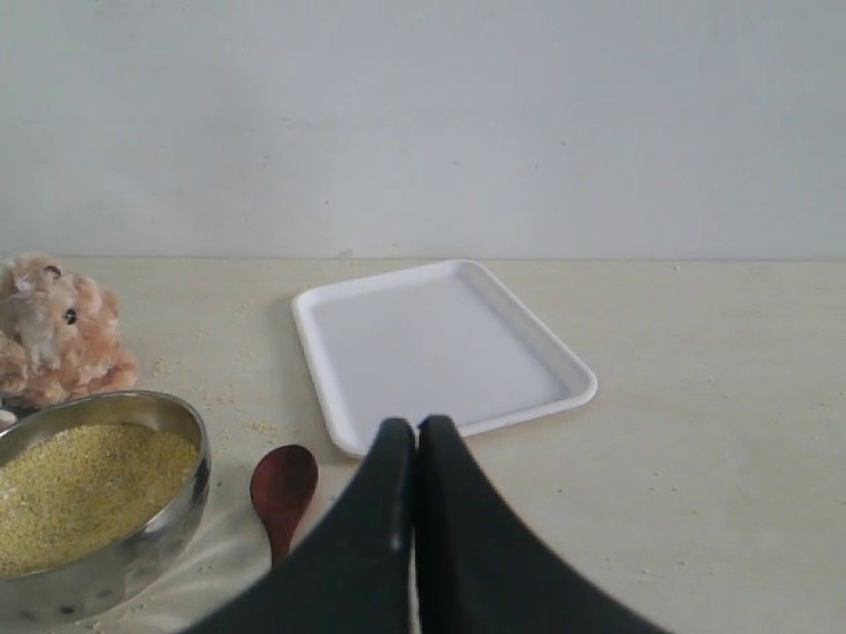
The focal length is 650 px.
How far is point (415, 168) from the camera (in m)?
0.65
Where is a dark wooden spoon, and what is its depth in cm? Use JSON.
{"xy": [283, 482], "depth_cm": 40.2}
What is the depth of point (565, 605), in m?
0.06
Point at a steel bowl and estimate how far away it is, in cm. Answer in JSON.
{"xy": [69, 593], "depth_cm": 29.6}
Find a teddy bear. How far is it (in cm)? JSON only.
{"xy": [62, 353], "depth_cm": 43.5}
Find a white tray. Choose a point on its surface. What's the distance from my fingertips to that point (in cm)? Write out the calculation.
Where the fingertips would meet: pixel (417, 462), depth ≈ 12.0 cm
White tray: pixel (418, 342), depth ≈ 55.4 cm
Ahead = object depth − fingertip depth = 55.4 − 12.0 = 43.4 cm
Right of the fingertips ≈ -0.1 cm
Down from the fingertips ≈ 1.3 cm
Total distance = √(ahead² + right² + down²) = √(43.4² + (-0.1)² + 1.3²) = 43.4 cm
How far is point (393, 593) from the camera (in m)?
0.07
